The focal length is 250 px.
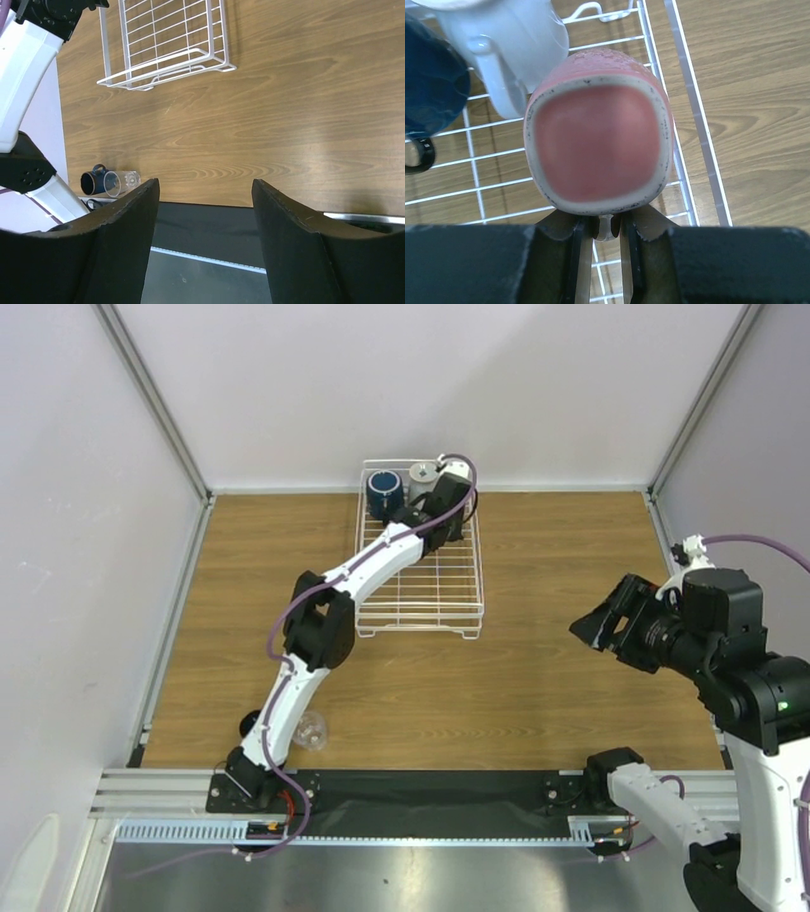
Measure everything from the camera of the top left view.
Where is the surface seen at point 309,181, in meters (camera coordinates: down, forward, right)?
(0.039, 0.429, 0.177)

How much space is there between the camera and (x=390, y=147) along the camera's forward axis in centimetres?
36.4

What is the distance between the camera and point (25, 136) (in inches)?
15.65

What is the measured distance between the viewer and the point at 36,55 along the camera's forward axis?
0.981 feet

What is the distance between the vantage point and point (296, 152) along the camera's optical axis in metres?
0.43

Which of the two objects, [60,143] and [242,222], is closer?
[242,222]

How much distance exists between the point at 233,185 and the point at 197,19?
35.2cm

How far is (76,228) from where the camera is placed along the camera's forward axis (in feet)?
0.24

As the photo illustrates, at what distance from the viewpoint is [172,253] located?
0.60 meters

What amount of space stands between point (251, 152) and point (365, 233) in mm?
411

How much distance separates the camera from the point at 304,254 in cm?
7.5

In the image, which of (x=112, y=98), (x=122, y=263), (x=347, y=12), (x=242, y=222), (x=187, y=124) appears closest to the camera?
(x=122, y=263)

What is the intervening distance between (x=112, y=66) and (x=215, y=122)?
36.1 centimetres

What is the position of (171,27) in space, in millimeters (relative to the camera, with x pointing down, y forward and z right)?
(-293, 541, -80)

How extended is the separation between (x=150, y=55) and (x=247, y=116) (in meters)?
0.29

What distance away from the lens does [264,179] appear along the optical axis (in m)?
0.47

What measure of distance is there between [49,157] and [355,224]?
897 mm

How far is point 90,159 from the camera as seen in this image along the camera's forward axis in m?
0.76

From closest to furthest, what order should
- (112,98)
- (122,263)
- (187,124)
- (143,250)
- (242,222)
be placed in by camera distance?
(122,263) → (143,250) → (242,222) → (187,124) → (112,98)

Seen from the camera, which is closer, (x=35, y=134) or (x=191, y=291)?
(x=191, y=291)

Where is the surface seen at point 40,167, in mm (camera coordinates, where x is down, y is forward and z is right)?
(14, 379, -261)

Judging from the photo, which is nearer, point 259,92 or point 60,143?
point 259,92

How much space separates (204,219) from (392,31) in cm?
46.4
